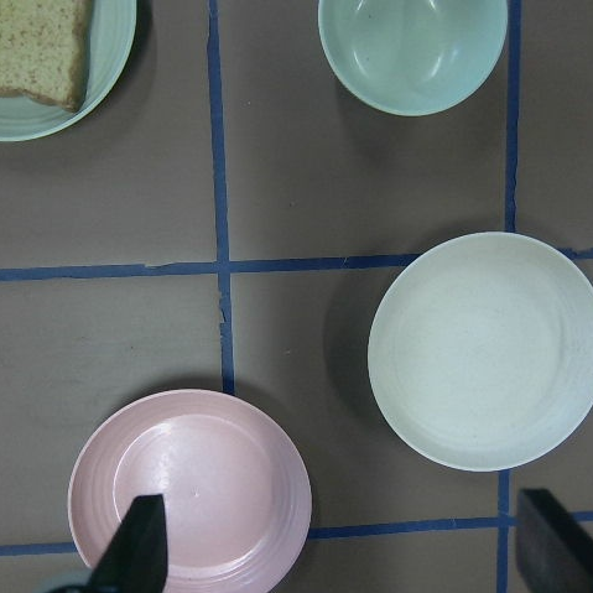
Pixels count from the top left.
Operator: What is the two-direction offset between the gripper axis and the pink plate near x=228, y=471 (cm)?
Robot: left 7.0 cm, down 13.0 cm
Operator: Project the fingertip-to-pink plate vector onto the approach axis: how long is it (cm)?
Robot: 33.3 cm
